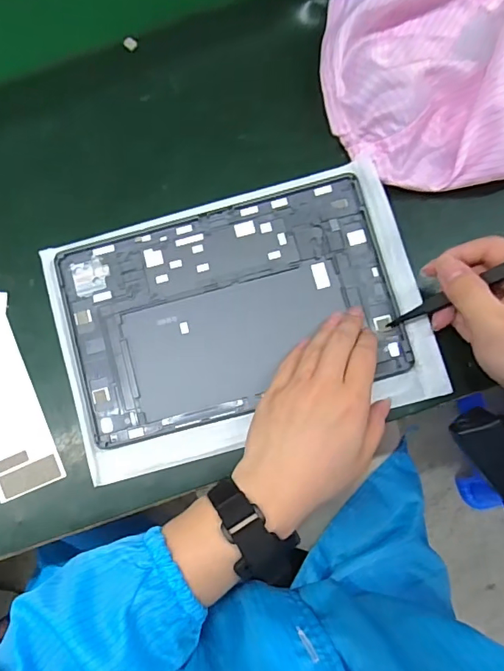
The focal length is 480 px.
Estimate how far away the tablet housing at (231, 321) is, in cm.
38.5
